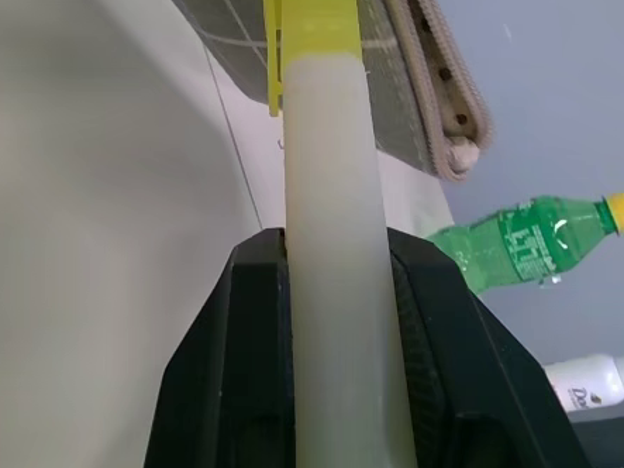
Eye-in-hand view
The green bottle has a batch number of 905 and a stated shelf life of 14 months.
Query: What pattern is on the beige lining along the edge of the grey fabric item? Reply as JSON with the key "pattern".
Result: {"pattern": "dark dots"}
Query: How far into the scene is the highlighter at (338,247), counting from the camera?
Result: 7.7 cm.
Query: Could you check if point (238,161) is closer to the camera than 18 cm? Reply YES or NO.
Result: NO.
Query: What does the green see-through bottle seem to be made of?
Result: Clear green plastic
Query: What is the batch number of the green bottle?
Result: 905
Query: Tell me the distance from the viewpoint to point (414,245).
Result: 8.4 cm.
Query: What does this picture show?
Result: Dark gripper fingers hold a white, pen-like object with a yellow cap, with a grey fabric item, a green bottle and a white container nearby.
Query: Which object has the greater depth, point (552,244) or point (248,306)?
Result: Point (552,244).
